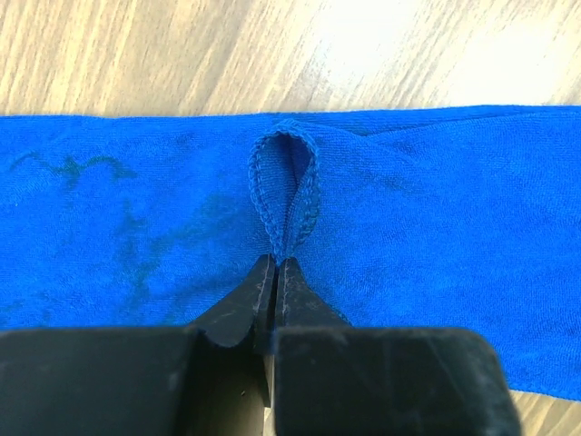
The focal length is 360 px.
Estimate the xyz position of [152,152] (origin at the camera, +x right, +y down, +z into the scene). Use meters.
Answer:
(-0.071, -0.036, 0.178)

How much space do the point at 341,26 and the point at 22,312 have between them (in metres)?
0.229

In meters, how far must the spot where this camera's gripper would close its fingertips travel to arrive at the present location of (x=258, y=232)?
0.037

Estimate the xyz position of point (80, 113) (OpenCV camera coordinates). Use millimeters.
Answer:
(-110, -57, 182)

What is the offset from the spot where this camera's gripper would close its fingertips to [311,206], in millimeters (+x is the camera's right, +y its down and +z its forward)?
(14, -24, 8)

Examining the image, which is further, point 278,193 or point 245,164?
point 245,164

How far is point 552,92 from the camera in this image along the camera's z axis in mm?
169

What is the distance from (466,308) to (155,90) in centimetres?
19.6

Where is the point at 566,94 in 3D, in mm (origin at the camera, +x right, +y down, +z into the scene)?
(132, -62, 169)

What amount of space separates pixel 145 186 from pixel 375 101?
124 millimetres

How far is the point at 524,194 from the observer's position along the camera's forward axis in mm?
174

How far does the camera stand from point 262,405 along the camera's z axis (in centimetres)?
7.7

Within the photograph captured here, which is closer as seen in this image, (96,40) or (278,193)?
(278,193)

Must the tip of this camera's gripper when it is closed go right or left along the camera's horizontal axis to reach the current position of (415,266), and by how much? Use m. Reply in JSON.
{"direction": "right", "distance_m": 0.069}

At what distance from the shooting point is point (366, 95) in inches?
6.84

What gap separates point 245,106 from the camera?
6.99 inches

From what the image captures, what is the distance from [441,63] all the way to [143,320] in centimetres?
20.3

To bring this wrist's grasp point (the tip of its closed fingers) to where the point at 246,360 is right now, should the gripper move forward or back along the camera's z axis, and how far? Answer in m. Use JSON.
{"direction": "back", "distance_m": 0.097}

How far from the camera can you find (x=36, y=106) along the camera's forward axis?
7.18 inches

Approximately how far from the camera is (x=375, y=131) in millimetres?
174

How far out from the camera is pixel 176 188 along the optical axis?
0.182 metres

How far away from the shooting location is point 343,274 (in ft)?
0.601

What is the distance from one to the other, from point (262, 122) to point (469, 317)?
0.486 feet

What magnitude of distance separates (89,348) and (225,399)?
2.8 cm
